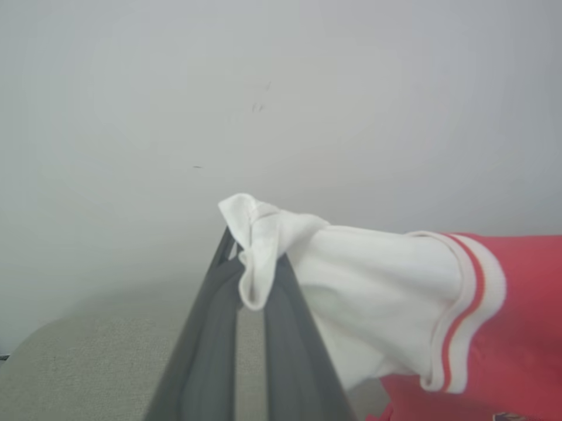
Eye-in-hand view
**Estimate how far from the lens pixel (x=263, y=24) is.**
37.8cm or so.

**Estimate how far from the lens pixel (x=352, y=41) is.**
40.5cm or so.

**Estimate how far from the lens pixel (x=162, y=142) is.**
44.4cm or so.

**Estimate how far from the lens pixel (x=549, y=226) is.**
64.5cm or so.

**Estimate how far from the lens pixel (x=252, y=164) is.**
48.2cm or so.

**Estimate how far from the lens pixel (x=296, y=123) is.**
45.5cm or so.

